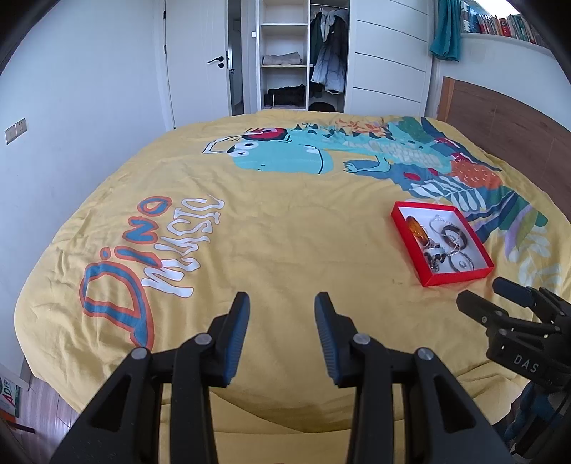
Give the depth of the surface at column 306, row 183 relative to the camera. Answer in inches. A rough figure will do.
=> About 22 in from the camera.
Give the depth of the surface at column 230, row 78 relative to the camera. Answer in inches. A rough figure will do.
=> About 58 in from the camera.
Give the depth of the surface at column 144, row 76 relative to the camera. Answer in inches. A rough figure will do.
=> About 54 in from the camera.
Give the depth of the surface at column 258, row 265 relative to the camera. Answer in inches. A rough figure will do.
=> About 14 in from the camera.
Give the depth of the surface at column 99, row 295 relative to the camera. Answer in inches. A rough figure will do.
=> About 11 in from the camera.
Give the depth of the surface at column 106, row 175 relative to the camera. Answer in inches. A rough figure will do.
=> About 49 in from the camera.
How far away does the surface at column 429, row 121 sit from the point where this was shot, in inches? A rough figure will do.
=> Depth: 36 in.
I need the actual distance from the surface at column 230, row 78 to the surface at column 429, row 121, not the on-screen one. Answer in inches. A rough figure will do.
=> About 62 in, straight-line.
